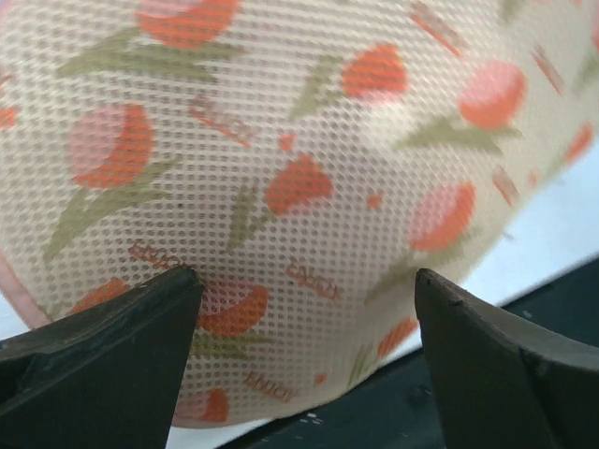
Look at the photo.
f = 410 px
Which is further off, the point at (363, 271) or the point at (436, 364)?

the point at (363, 271)

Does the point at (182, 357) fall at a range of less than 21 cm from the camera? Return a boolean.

True

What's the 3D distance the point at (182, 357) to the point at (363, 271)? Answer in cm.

Close to 7.1 cm.

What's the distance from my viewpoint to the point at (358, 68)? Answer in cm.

Maybe 14.1 cm.

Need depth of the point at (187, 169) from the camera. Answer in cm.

Somewhere near 13.5 cm.

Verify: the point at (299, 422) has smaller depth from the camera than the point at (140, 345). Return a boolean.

False

